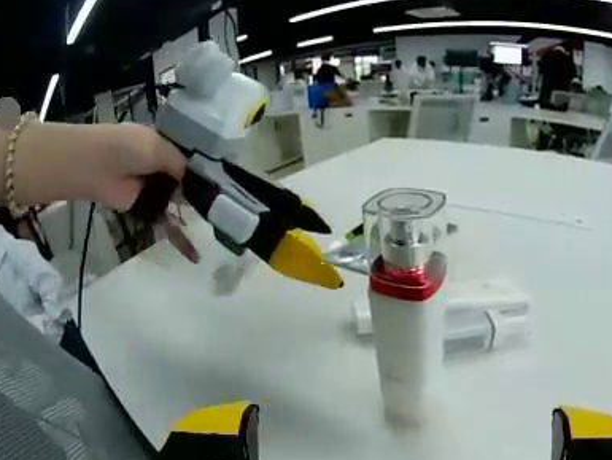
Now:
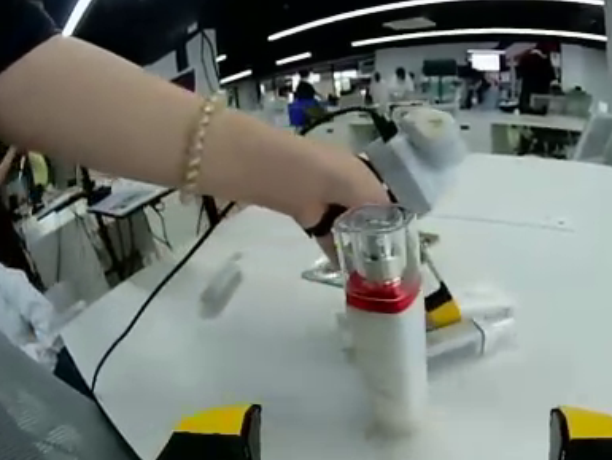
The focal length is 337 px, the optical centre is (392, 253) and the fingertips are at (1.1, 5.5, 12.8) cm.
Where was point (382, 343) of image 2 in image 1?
[401, 330]
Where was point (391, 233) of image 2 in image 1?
[420, 219]
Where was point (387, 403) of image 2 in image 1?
[400, 392]
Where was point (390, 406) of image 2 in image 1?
[402, 396]
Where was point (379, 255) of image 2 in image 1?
[406, 241]
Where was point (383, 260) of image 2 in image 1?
[410, 246]
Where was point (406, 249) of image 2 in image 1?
[432, 236]
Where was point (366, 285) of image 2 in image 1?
[391, 271]
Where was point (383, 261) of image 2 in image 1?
[410, 248]
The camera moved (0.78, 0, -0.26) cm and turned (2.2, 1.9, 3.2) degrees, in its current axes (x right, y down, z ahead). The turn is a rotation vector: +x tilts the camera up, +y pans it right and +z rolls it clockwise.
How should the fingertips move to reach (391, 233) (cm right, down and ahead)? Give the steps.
Match in image 1: (420, 219)
Lens distortion: small
Without the rotation = (420, 219) rotated by (-2.2, -1.9, -3.2) degrees = (407, 231)
Parallax in x = 407 - 391 = 16 px
Pixels from centre = 407 - 392 = 15 px
Depth = (focal length * move right - pixels from centre * move ahead) / parallax = (337 * 0.78 - 15 * (-0.26)) / 16 = (262.86 - (-3.9)) / 16 = 266.76 / 16 = 16.7 cm
Right of the camera = (x - centre x) * depth / focal length = (391 - 392) * 16.7 / 337 = 0.0 cm
Down from the camera = (y - centre y) * depth / focal length = (233 - 253) * 16.7 / 337 = -1.0 cm
Offset = (right, down, depth) - fingertips = (0.0, -1.0, 16.7) - (1.1, 5.5, 12.8) = (-1.1, -6.5, 3.9) cm
Is that point where the fingertips would close? no
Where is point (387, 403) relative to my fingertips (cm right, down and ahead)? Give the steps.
Match in image 1: (400, 392)
Lens distortion: too large to triangulate
Depth by eye ~ 21.4 cm
Right of the camera ~ -0.4 cm
Down from the camera ~ 10.2 cm
Offset = (right, down, depth) - fingertips = (-0.4, 10.2, 21.4) - (1.1, 5.5, 12.8) = (-1.5, 4.7, 8.6) cm
Is that point where the fingertips would close? no
